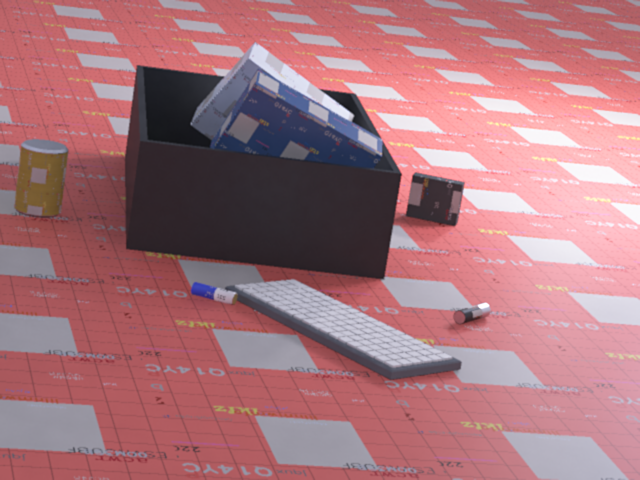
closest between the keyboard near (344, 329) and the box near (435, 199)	The keyboard
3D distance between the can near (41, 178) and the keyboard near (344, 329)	2 ft
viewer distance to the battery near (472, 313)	9 ft
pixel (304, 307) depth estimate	9 ft
